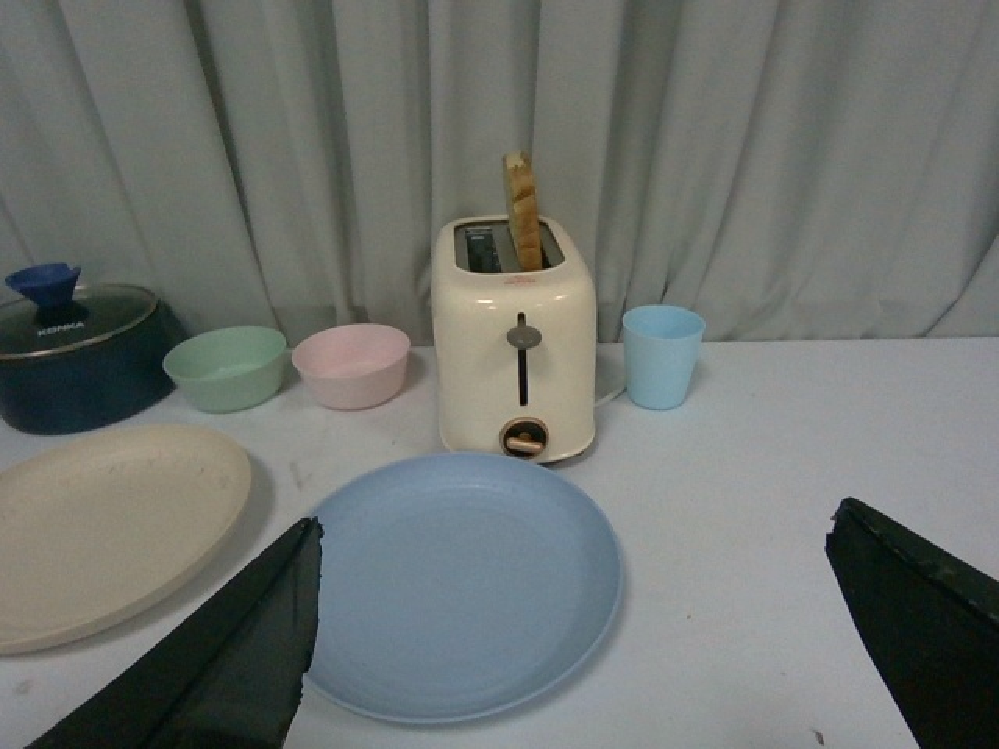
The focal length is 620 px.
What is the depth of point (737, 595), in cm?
40.8
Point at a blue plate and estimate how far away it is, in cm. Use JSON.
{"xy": [470, 589], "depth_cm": 41.1}
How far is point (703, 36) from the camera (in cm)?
53.1
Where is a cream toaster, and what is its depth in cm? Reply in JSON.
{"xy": [515, 328], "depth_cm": 44.5}
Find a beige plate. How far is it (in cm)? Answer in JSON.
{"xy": [113, 518], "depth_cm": 48.2}
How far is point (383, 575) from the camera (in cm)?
42.2
